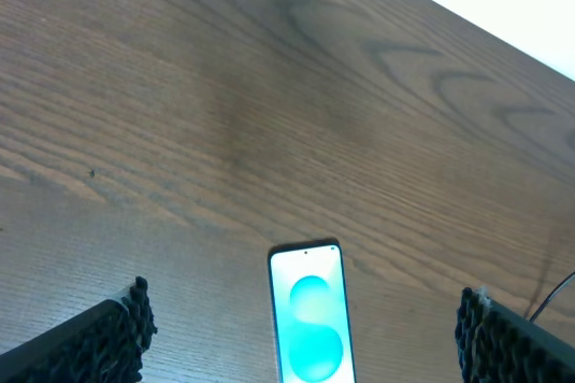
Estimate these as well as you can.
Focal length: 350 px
(1) Camera-to-phone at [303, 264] range?
Options: 7 in | 26 in | 13 in | 51 in
Solution: 13 in
